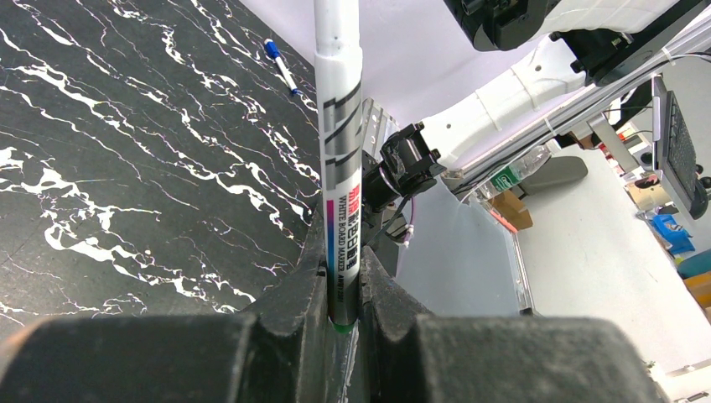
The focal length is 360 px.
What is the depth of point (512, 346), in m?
0.032
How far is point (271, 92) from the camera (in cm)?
56.8
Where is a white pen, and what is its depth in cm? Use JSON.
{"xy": [270, 46], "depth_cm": 61.8}
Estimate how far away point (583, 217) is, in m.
2.510
